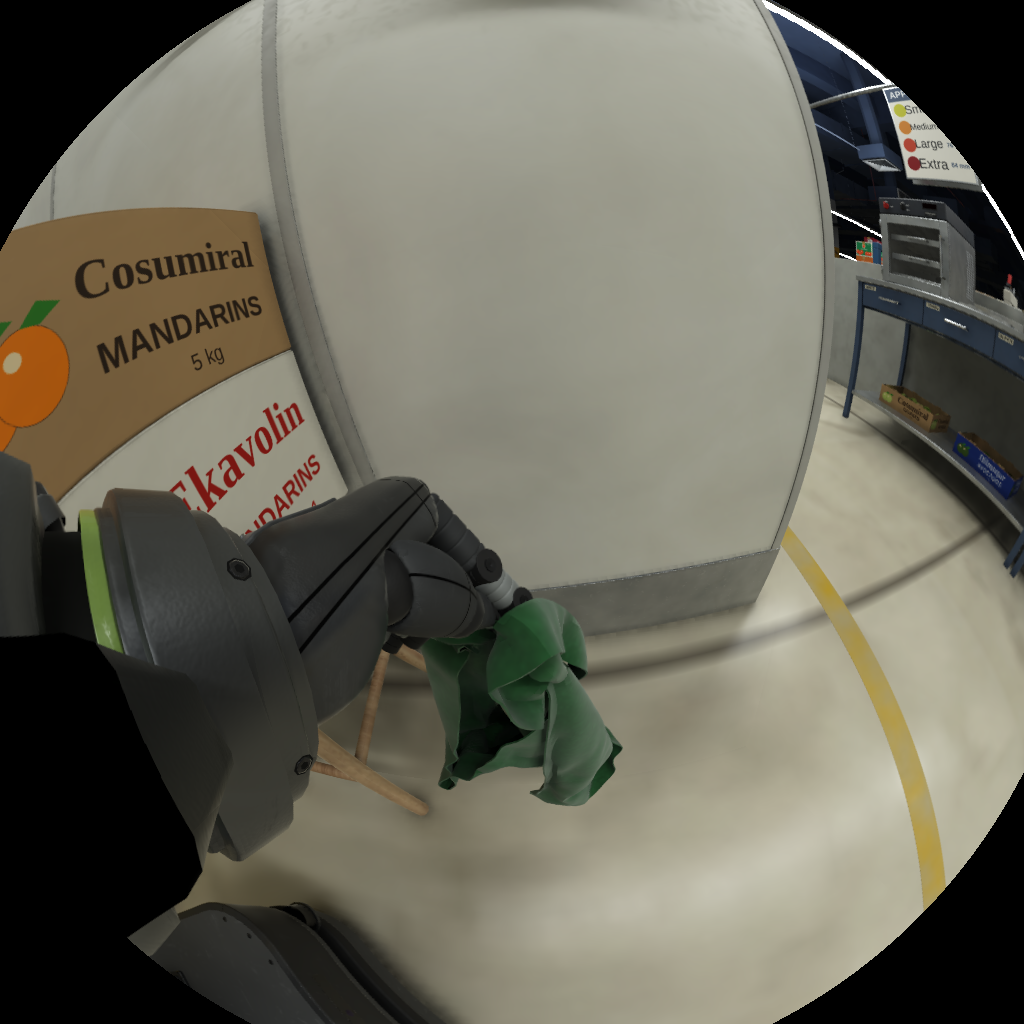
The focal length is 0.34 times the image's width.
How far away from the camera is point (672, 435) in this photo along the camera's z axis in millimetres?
434

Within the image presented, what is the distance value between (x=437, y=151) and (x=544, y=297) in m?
0.222

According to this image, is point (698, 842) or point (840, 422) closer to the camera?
point (698, 842)

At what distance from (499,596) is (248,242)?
1.505 ft

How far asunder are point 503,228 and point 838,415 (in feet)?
7.374

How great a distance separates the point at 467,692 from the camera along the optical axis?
246 millimetres

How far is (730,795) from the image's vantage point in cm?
36.6

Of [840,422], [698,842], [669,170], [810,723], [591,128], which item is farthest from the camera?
[840,422]

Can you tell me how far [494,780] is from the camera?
0.489 metres

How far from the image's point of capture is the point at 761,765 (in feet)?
1.269

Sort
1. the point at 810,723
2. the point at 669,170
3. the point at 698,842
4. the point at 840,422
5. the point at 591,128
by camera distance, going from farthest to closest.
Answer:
1. the point at 840,422
2. the point at 810,723
3. the point at 698,842
4. the point at 669,170
5. the point at 591,128

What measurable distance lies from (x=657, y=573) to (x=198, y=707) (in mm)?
653

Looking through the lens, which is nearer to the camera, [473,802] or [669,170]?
[669,170]

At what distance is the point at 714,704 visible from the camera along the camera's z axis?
0.516 metres

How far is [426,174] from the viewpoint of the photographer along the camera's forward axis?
240mm

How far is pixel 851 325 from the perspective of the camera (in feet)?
4.680

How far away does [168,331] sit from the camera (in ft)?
0.512

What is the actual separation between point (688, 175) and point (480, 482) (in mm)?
498

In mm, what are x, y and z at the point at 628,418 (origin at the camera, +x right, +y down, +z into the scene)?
(152, -122, 422)

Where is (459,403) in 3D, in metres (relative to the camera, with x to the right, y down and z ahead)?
(-0.065, -0.135, 0.413)

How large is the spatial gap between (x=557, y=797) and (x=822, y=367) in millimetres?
678

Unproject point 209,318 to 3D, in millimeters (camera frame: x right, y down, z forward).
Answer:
(-286, -183, 200)
